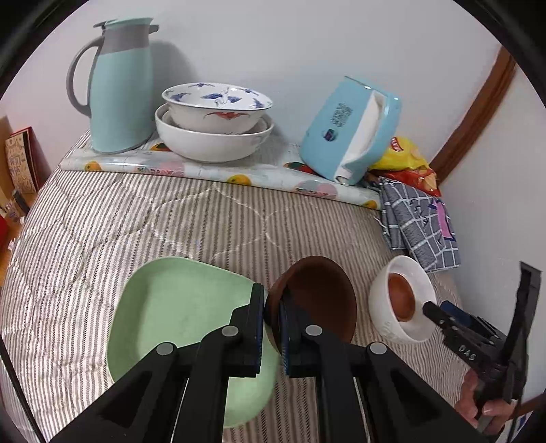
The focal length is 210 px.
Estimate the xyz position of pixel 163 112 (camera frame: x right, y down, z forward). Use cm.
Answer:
(-17.1, -20.1, 26.2)

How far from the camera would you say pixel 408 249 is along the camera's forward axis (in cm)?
31.7

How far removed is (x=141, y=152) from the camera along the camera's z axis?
0.918 feet

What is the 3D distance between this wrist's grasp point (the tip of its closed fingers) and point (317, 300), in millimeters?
34

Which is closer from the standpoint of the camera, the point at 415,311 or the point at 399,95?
the point at 415,311

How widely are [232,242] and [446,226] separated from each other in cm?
50.2

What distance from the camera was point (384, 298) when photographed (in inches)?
8.03

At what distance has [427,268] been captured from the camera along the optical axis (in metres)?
0.281

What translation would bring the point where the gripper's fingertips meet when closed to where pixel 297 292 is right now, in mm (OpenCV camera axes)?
(19, 2, 3)

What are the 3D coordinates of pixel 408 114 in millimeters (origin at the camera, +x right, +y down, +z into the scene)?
(370, -325, 394)

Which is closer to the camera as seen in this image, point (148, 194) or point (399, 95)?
point (148, 194)

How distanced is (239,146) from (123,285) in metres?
0.228

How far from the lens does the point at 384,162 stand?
1.310ft

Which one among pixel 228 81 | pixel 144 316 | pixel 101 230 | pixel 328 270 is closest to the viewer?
pixel 328 270

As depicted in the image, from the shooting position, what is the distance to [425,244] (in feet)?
0.953

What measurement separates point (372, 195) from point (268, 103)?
25.2 cm

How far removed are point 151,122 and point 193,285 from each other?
1.054ft

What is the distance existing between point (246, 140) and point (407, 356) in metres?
0.394

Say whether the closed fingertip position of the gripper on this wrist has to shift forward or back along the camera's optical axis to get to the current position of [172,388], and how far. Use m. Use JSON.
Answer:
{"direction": "back", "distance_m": 0.079}

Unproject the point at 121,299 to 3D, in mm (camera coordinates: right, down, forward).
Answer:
(-119, 50, 132)

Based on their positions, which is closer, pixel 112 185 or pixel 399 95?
pixel 112 185

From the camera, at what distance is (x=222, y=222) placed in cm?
26.7

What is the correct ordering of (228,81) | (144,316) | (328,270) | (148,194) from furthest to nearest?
1. (228,81)
2. (148,194)
3. (144,316)
4. (328,270)

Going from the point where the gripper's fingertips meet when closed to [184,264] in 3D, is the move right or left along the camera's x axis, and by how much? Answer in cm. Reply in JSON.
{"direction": "left", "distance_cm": 7.8}

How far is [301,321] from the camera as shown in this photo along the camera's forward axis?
8.4 cm

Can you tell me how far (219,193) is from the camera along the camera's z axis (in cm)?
29.3

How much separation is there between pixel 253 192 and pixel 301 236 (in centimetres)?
9.9
